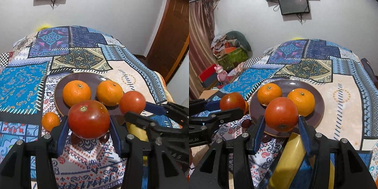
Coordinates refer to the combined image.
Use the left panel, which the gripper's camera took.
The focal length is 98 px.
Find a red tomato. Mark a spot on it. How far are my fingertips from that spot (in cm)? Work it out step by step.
Where the fingertips would meet: pixel (89, 118), depth ≈ 13.1 cm
Red tomato: pixel (88, 119), depth ≈ 9.6 cm
Ahead = object depth - fingertip depth = 9.6 - 13.1 = -3.5 cm
Right of the fingertips ≈ -0.1 cm
Down from the fingertips ≈ -0.8 cm
Total distance = sqrt(ahead^2 + right^2 + down^2) = sqrt((-3.5)^2 + (-0.1)^2 + (-0.8)^2) = 3.6 cm
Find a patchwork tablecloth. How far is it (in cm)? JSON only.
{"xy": [15, 89], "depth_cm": 22.4}
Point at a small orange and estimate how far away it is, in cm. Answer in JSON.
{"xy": [50, 121], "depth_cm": 16.3}
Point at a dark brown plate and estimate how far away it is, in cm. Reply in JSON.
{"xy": [89, 79], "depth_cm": 29.4}
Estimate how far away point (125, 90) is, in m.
0.30
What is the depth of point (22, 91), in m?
0.22
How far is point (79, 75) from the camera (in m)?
0.29
